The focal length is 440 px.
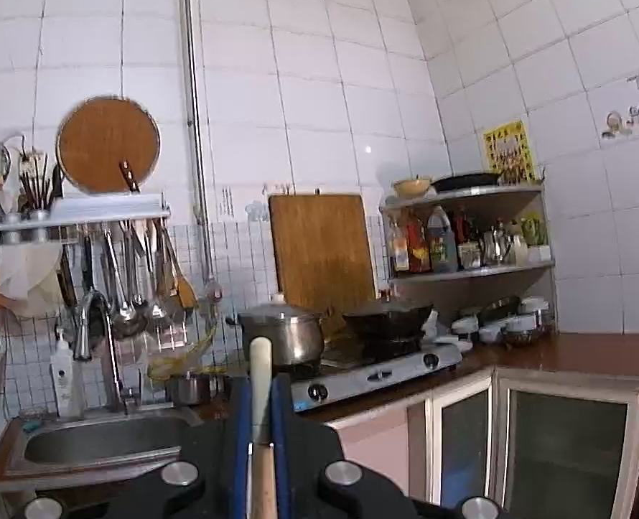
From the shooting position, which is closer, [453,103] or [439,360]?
[439,360]

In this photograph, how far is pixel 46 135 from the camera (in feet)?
4.181

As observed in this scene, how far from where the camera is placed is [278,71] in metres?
1.780

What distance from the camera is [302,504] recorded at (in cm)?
7.4

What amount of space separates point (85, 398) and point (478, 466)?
4.478 ft

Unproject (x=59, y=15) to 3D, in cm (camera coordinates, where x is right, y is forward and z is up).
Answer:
(-97.2, 131.2, 97.5)

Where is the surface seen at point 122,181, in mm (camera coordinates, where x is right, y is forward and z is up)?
(-665, 1389, 274)

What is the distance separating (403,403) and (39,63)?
66.31 inches

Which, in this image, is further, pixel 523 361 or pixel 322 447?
pixel 523 361

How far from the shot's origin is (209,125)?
1.593 metres

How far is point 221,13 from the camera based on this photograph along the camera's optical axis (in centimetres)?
167.2

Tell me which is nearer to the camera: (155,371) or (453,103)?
(155,371)

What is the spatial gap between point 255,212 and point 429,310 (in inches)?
28.71

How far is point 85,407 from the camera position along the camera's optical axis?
123.0 centimetres

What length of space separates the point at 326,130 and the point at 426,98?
73.5cm

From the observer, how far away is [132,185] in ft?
4.592

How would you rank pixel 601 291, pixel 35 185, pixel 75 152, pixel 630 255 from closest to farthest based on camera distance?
pixel 35 185
pixel 75 152
pixel 630 255
pixel 601 291

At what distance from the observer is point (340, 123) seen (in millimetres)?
1915

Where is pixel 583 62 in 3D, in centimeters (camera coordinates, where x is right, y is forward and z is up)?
(114.2, 149.2, 82.3)

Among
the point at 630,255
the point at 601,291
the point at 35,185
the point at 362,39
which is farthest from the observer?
the point at 362,39

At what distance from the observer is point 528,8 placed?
165.6cm

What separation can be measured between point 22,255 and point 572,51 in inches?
86.53

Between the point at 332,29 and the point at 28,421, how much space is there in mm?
2101
